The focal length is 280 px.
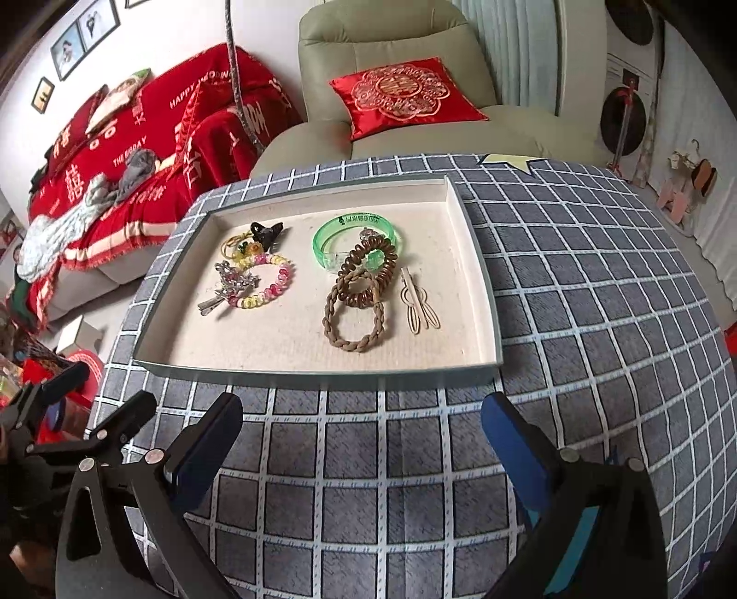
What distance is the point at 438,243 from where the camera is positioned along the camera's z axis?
0.815 ft

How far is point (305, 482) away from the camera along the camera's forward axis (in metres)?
0.153

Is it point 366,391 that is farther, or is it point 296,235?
point 296,235

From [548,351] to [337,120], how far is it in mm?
1023

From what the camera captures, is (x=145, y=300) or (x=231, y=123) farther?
(x=231, y=123)

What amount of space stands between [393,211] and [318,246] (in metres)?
0.092

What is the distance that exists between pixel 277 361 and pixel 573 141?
0.871 m

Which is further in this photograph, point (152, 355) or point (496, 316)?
point (152, 355)

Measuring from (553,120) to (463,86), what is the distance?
40.2 cm

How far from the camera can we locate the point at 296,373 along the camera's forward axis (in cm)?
16.0

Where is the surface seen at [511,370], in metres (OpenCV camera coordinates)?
(0.103, 0.038, 0.171)

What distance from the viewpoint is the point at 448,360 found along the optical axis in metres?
0.184

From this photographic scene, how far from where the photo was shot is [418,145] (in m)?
0.583

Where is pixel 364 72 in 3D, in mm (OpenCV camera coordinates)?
(11, -841, 717)

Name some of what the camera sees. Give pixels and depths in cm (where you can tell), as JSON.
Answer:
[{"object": "brown spiral hair tie", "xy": [366, 274]}, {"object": "braided brown hair tie", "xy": [355, 318]}, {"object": "pale hairpin", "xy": [417, 307], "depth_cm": 21.0}, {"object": "yellow corded charm", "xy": [240, 249], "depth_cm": 26.8}, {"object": "silver rhinestone clip", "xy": [228, 288], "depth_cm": 24.5}, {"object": "green bangle", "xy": [353, 231]}]

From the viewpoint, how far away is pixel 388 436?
164 millimetres

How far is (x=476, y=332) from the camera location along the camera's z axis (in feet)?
0.625

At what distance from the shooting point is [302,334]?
214 millimetres
